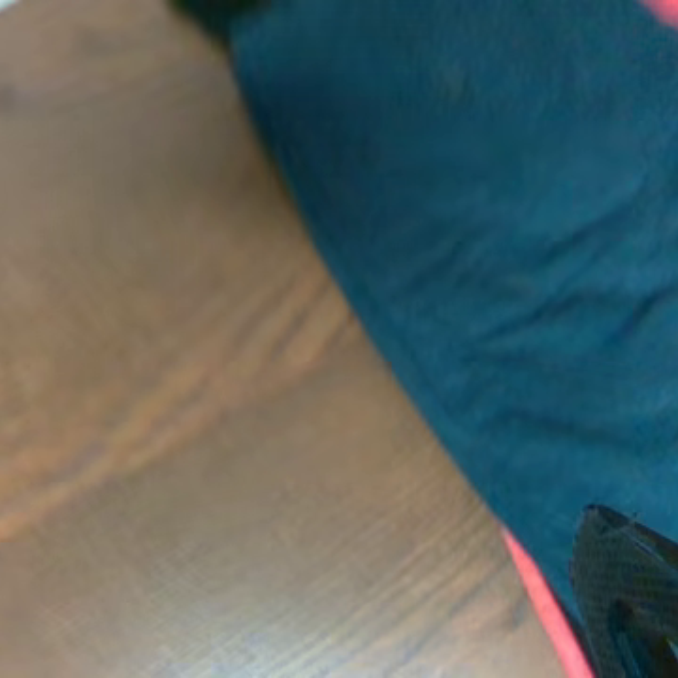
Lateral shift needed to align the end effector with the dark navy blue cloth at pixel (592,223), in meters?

Right 0.183 meters.

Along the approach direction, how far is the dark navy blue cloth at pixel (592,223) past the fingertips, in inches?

10.6 inches.

